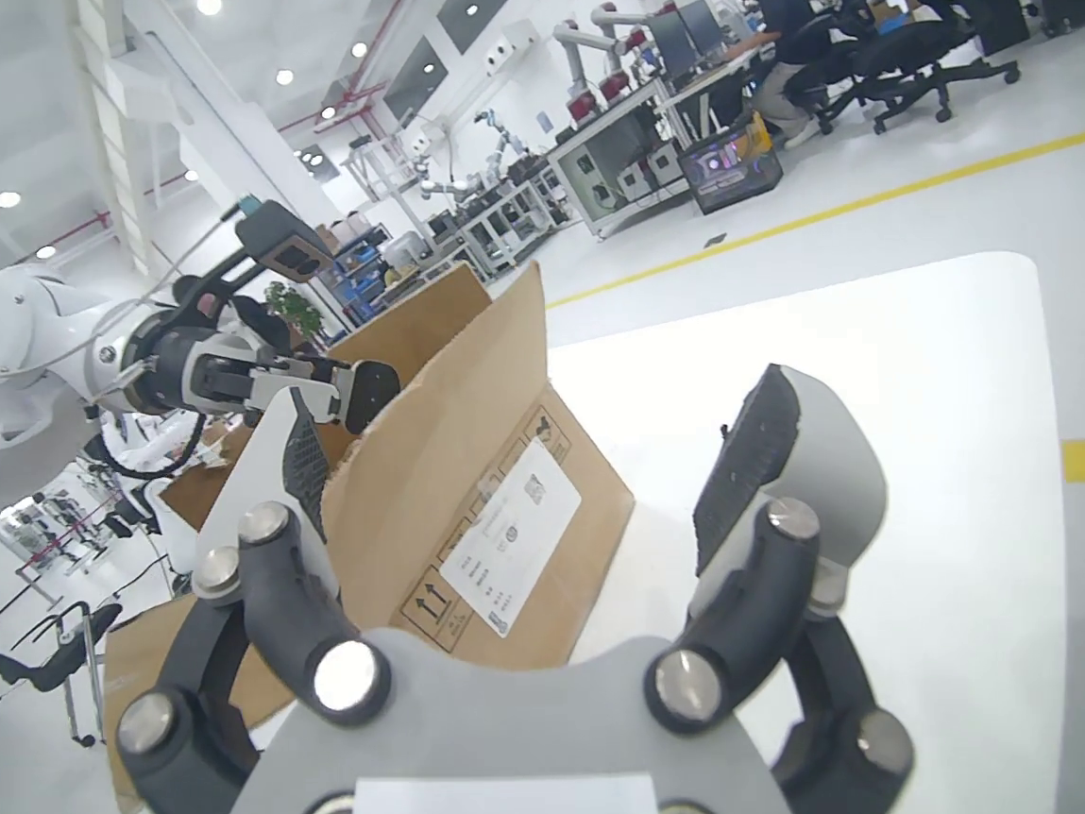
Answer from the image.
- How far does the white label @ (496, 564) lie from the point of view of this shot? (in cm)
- 31.1 centimetres
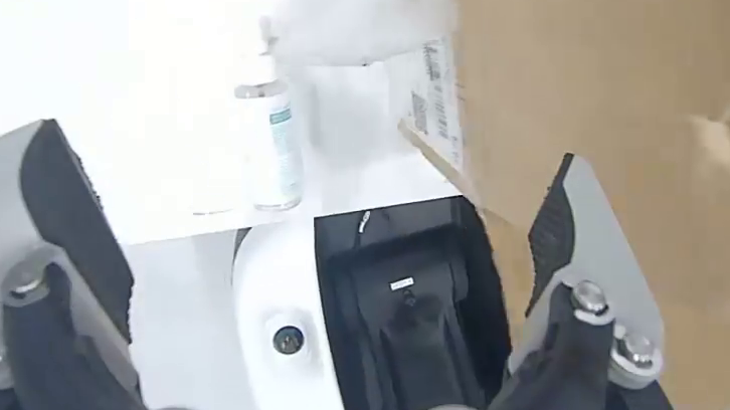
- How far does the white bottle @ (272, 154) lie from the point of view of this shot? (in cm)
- 34.7 centimetres
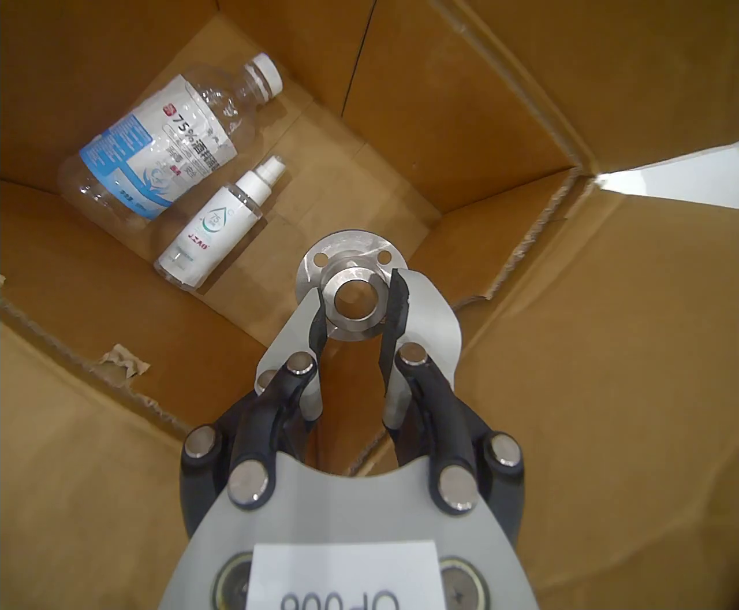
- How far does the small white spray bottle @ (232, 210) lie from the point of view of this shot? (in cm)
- 22.9 centimetres
